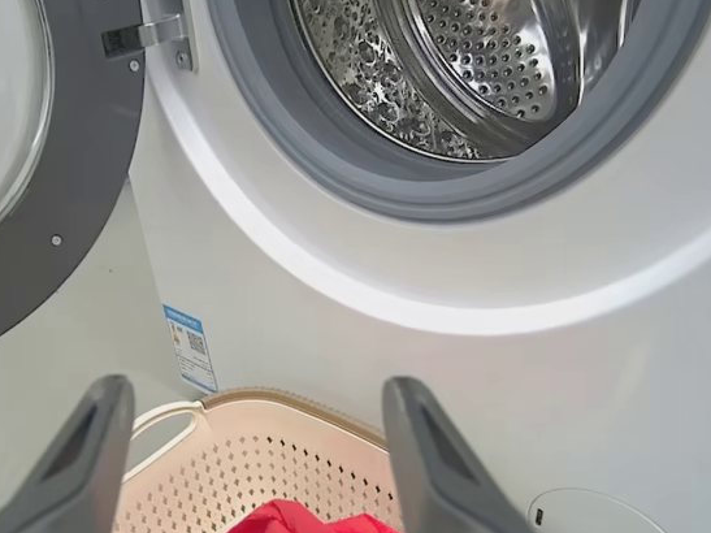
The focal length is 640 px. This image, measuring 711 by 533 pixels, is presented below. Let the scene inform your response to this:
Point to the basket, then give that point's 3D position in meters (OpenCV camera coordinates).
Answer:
(234,481), at (-0.118, 0.209, 0.599)

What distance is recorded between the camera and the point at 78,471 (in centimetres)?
7.8

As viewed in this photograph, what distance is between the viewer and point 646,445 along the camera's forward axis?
0.430 metres

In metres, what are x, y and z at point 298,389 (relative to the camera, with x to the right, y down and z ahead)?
(-0.059, 0.122, 0.634)

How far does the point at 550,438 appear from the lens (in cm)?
47.3

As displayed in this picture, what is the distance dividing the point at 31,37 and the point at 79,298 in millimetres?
721

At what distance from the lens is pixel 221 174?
56.5 cm

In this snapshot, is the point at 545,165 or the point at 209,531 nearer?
the point at 545,165

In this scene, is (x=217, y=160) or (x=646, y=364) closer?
(x=646, y=364)

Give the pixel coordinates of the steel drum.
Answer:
(469,13)

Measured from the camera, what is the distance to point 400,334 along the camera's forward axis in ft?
1.682

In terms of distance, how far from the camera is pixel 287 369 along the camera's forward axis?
0.628 m

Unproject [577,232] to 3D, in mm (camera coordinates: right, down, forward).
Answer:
(128, -19, 417)

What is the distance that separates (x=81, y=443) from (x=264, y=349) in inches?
22.02

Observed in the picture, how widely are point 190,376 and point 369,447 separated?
1.084 ft

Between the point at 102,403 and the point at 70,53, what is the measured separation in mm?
428

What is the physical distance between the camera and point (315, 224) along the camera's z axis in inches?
21.44

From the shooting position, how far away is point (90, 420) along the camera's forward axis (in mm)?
89
